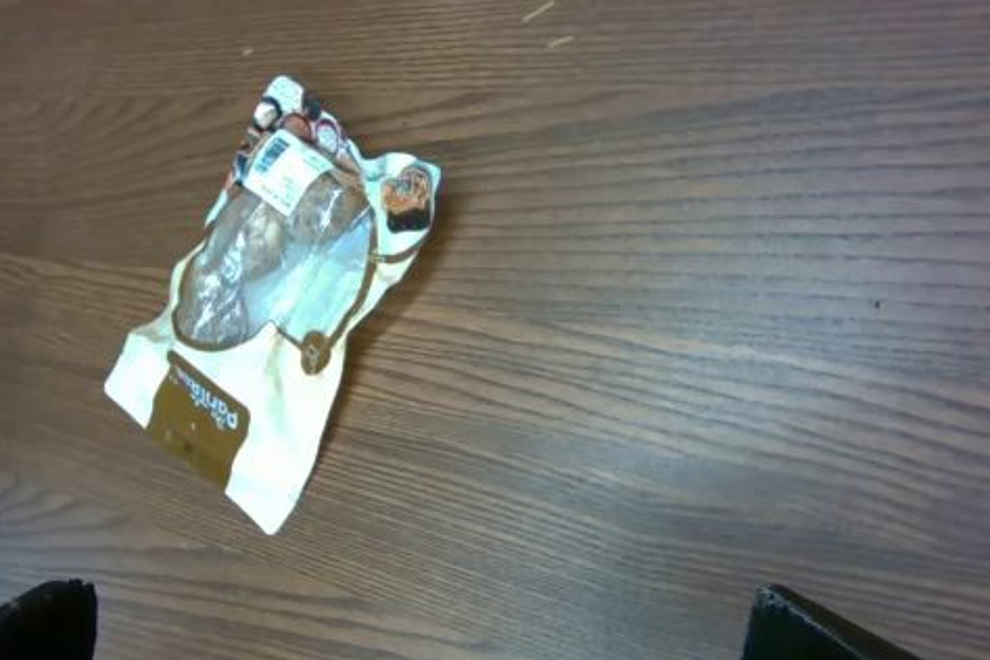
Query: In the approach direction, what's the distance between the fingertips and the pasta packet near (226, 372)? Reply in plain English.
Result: Roughly 11.3 in ahead of the tips.
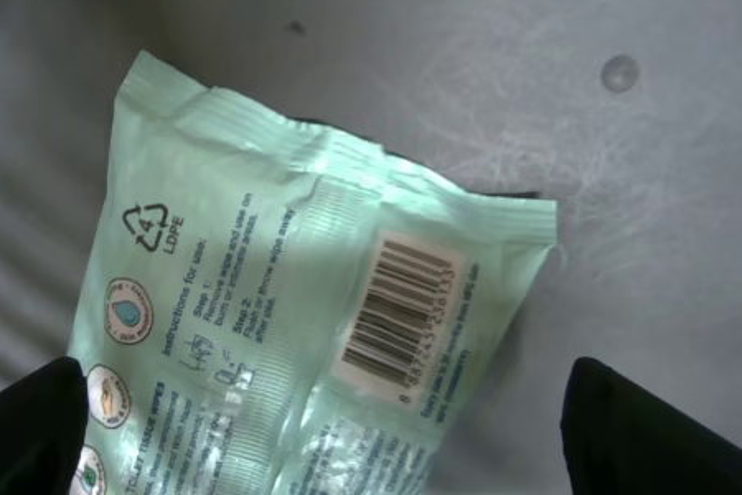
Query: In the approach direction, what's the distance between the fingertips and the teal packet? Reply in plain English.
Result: Roughly 0.4 in ahead of the tips.
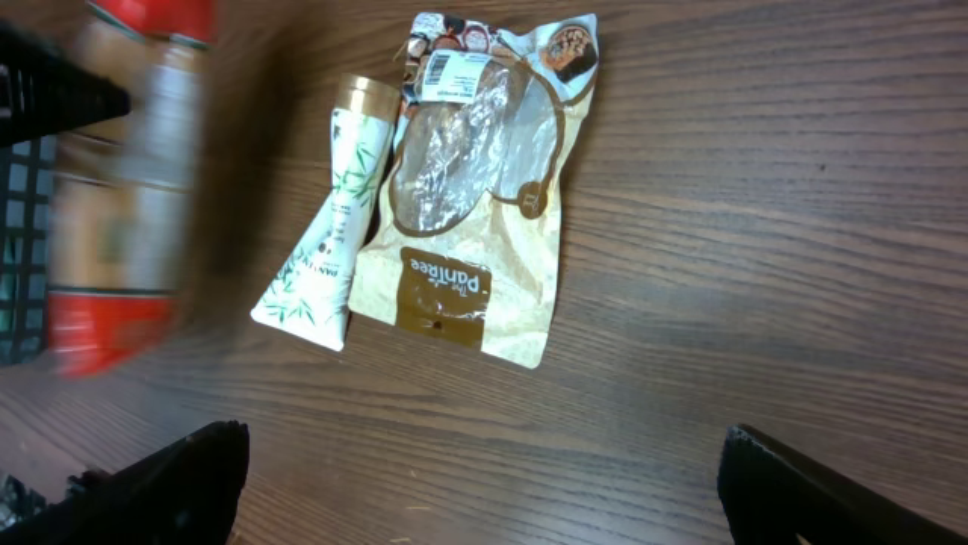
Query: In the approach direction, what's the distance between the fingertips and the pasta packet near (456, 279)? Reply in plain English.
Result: Roughly 9.3 in ahead of the tips.
